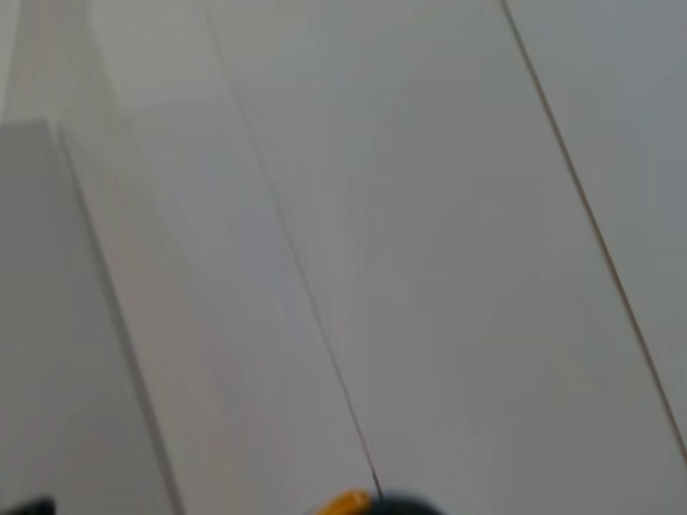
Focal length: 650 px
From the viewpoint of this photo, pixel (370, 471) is 666mm away.
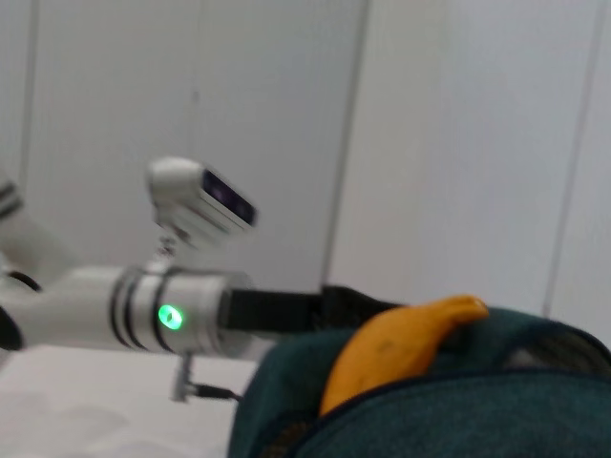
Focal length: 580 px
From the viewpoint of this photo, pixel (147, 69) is 1215mm away.
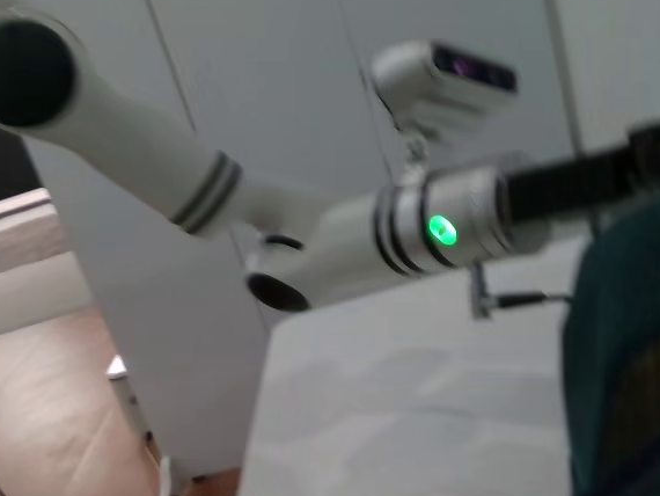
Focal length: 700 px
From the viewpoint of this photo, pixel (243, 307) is 1579mm away.
